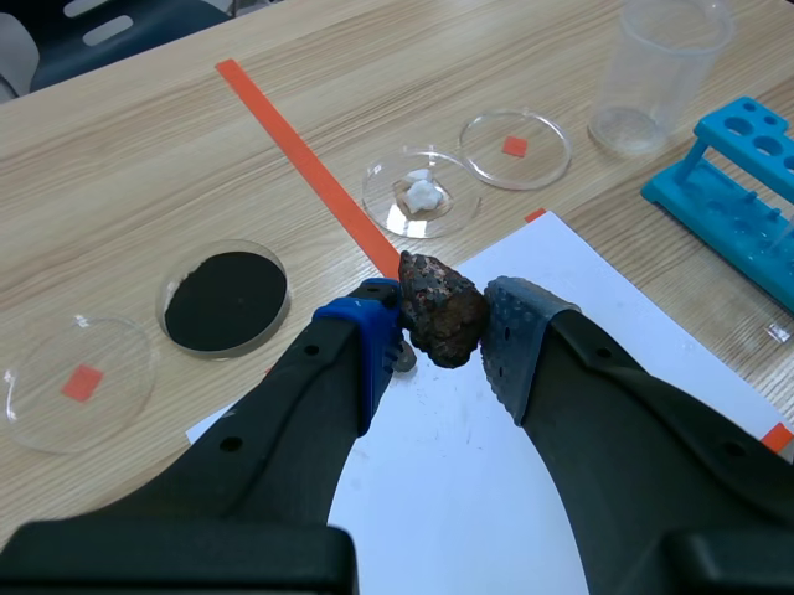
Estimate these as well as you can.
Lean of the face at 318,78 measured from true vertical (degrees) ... 90
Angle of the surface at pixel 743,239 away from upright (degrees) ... 89
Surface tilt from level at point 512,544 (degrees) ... 1
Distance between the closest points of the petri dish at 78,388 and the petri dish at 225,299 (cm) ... 1.0
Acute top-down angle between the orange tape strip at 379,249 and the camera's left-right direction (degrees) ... 56
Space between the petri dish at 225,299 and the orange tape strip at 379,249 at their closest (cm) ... 5.5
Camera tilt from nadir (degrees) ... 31
